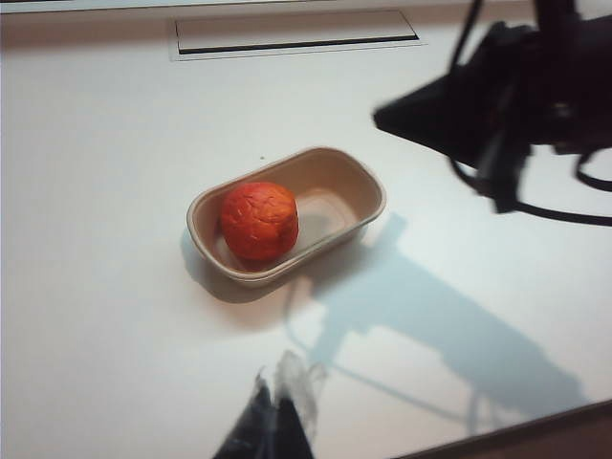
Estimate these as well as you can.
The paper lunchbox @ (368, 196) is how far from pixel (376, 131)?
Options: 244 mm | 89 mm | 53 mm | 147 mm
147 mm

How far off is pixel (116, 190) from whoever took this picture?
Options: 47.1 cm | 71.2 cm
47.1 cm

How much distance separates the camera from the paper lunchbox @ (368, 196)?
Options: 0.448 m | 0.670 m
0.448 m

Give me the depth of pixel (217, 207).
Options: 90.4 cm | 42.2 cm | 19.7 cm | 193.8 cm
42.2 cm

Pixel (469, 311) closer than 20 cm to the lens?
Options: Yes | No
No

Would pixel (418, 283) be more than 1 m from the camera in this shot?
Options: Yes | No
No

